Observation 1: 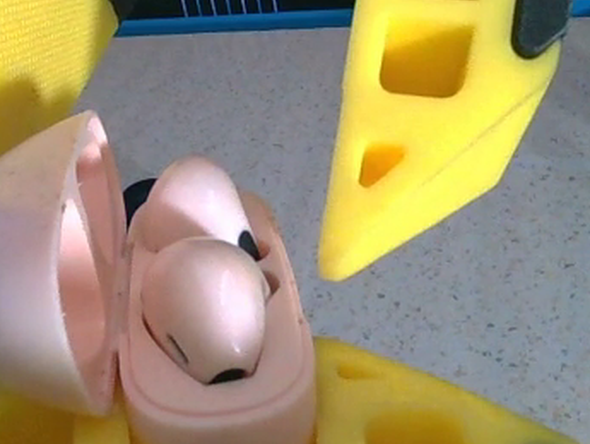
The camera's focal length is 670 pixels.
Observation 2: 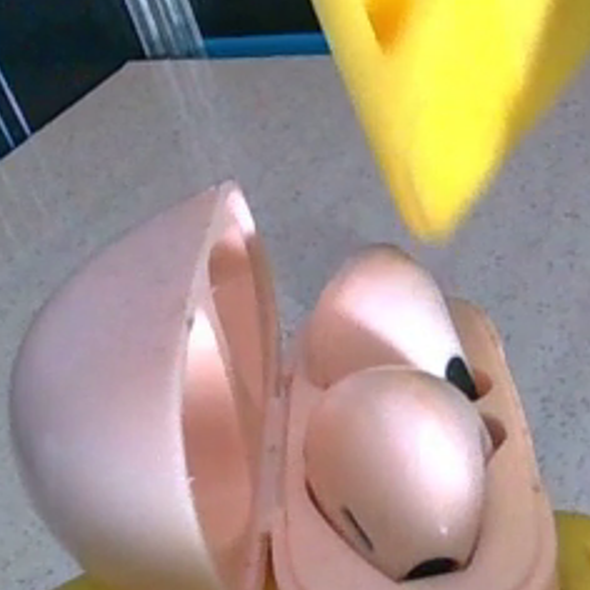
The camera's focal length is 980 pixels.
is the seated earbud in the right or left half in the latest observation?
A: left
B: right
B

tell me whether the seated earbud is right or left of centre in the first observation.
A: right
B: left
B

